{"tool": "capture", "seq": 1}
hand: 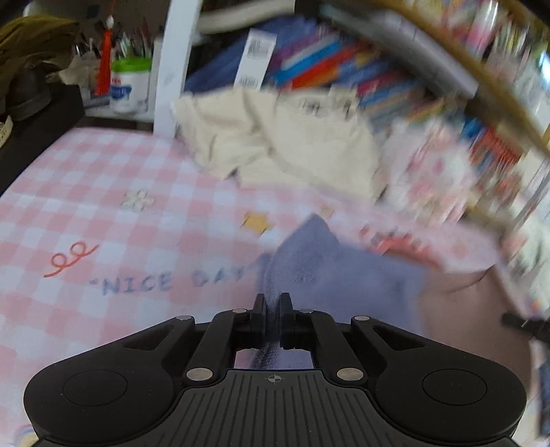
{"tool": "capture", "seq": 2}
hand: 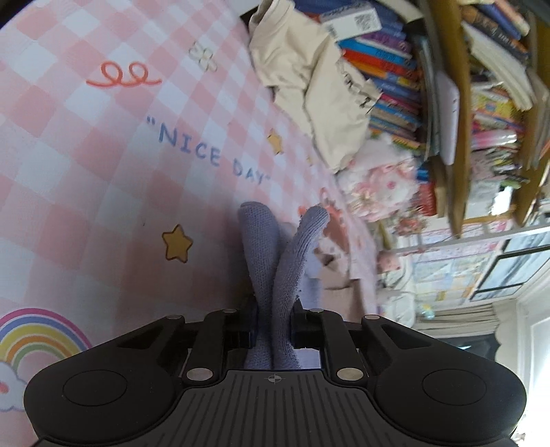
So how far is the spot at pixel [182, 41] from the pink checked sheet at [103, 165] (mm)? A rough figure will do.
150
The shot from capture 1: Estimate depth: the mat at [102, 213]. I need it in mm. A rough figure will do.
225
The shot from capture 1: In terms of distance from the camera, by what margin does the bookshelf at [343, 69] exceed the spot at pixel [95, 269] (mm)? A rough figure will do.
180
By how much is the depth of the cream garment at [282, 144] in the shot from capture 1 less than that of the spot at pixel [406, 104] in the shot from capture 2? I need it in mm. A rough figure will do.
102
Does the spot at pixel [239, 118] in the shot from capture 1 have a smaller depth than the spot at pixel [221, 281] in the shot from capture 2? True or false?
false
